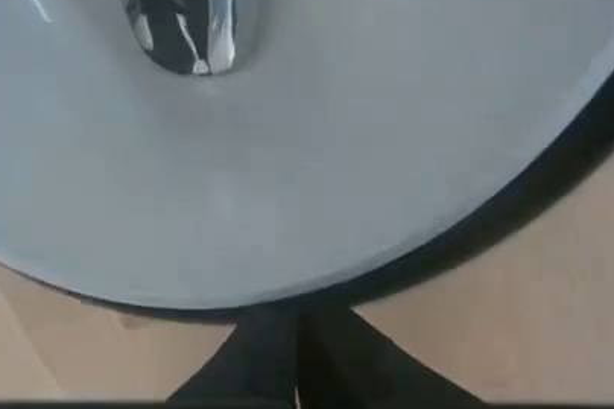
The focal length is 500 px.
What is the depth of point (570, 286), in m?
0.162
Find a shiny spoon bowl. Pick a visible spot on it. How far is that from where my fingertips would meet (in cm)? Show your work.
Where the fingertips would meet: pixel (297, 310), depth: about 10.9 cm
Shiny spoon bowl: pixel (183, 12), depth: about 14.0 cm
Forward = object depth - fingertip depth = 14.0 - 10.9 = 3.1 cm
Right of the fingertips: about -2.9 cm
Down from the fingertips: about -7.9 cm
Total distance = sqrt(forward^2 + right^2 + down^2) = sqrt(3.1^2 + (-2.9)^2 + (-7.9)^2) = 9.0 cm
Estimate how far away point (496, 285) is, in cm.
16.6
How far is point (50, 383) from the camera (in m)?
0.223
